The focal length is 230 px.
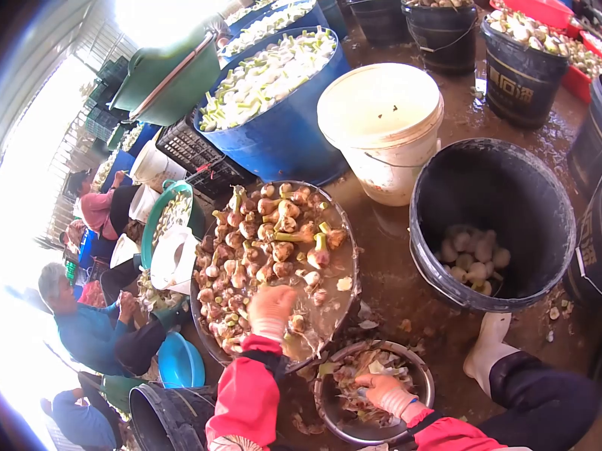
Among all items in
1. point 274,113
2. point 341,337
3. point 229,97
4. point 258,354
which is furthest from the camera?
point 229,97

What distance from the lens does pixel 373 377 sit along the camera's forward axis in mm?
396

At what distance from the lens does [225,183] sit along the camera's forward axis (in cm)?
112.7

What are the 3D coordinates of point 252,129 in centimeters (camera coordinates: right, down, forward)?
(-14.3, -27.1, 61.4)

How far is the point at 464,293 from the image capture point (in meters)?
0.27

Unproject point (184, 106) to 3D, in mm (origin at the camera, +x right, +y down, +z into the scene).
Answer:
(-500, -495, 798)

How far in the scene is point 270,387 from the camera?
31.7cm

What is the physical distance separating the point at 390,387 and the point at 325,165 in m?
0.77

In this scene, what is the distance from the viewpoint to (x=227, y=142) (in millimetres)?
695

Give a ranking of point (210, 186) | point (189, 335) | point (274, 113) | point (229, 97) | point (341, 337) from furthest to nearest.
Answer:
point (210, 186) → point (189, 335) → point (229, 97) → point (341, 337) → point (274, 113)

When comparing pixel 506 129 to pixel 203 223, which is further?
pixel 203 223

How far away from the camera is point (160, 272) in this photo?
0.90 meters

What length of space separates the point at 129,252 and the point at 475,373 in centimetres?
183.0

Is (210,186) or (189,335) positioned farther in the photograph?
(210,186)

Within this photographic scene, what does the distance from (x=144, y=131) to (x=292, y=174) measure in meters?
2.82

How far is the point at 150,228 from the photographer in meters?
1.33

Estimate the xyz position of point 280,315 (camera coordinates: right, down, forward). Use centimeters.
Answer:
(-4.3, 17.8, 44.1)

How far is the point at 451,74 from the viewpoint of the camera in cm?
79.1

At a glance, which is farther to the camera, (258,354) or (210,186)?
(210,186)

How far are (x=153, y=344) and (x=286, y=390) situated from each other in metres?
0.73

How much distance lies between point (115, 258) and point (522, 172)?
2.10 metres

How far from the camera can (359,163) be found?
1.921ft

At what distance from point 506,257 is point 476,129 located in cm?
55.6
